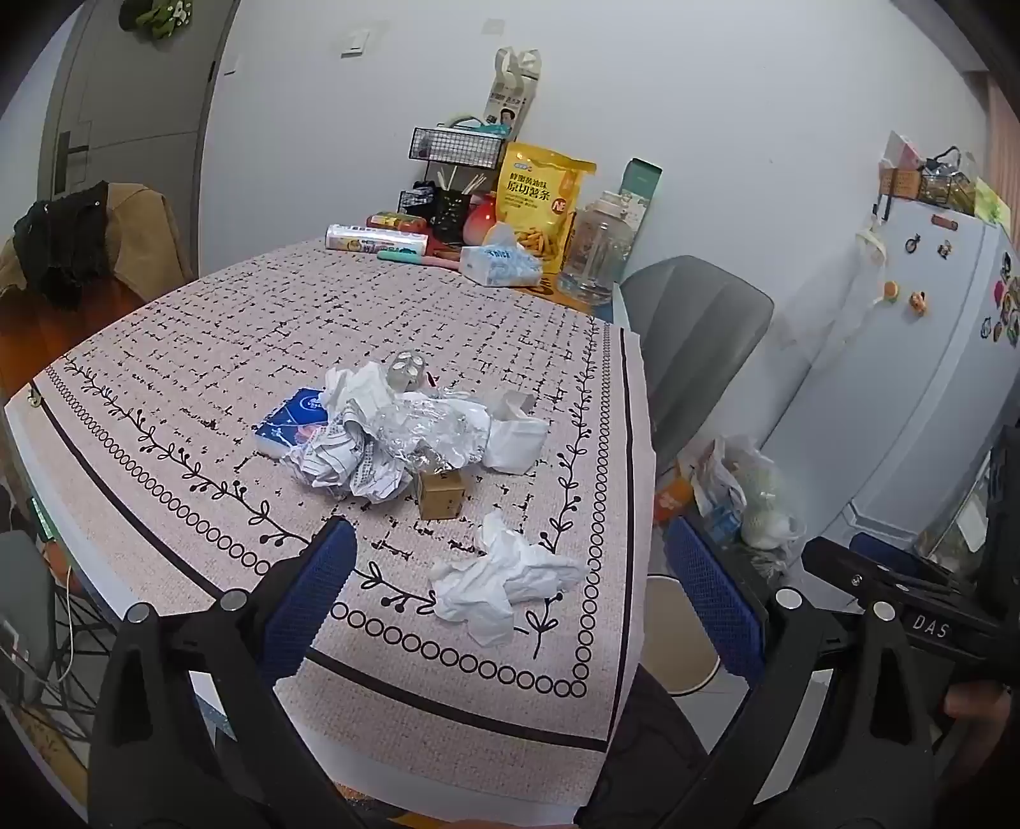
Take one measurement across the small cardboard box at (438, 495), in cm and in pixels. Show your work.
Real size ≈ 3.0 cm
Opposite edges: (417, 496), (464, 494)
Size in the image = √((464 - 417)² + (496 - 494)²) = 47 px
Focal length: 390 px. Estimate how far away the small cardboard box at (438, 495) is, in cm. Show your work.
Distance from the camera = focal length × real size / size in the image = 390 × 3.0 / 47 = 24.9 cm
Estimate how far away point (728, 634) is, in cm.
6.9
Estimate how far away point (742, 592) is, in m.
0.070
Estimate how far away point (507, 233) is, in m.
0.661
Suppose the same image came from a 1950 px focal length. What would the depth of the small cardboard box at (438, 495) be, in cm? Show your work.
Distance from the camera = focal length × real size / size in the image = 1950 × 3.0 / 47 = 124.5 cm
